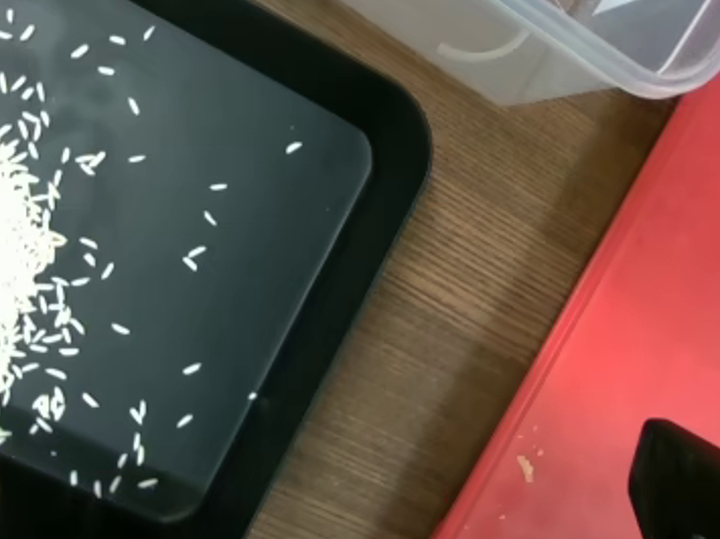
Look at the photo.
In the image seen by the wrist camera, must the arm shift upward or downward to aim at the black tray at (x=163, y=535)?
down
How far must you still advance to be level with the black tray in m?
0.091
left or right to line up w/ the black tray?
left
